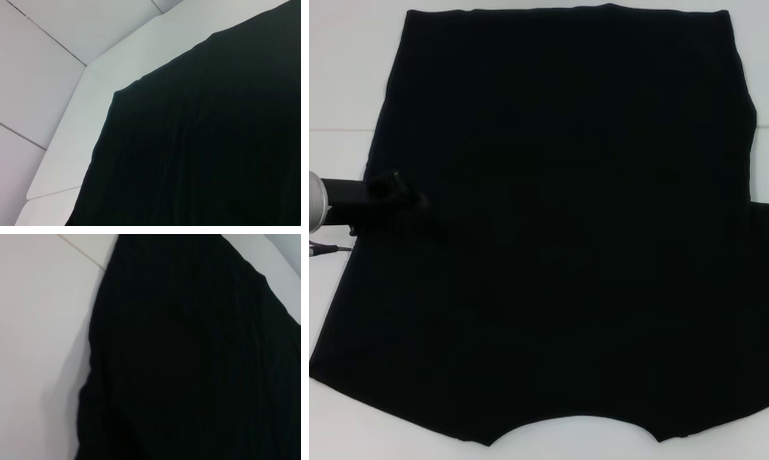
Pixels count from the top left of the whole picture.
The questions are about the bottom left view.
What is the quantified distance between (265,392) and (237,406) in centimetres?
8.8

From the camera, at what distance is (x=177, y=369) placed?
28.2cm

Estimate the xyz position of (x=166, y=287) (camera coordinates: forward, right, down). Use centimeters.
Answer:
(33.0, 2.2, -7.0)

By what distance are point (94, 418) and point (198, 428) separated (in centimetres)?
11.2

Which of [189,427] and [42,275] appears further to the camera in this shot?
[189,427]

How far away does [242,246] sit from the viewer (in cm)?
60.5

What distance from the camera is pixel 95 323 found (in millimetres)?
237

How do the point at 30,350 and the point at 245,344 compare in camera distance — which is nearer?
the point at 30,350

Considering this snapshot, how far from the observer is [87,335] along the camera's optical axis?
22.8 cm

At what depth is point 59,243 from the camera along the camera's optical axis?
0.246m

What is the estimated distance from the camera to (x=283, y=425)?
0.393 metres

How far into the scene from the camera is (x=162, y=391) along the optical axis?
0.831 feet

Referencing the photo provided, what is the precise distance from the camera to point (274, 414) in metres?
0.389

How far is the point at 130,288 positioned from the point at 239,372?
7.23 inches

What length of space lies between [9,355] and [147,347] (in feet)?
0.400

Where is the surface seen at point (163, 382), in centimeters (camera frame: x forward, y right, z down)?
(26.0, 1.5, 3.0)

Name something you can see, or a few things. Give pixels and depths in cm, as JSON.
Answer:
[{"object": "shirt", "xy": [198, 356], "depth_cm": 31.9}]

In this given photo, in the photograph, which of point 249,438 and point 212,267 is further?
point 212,267
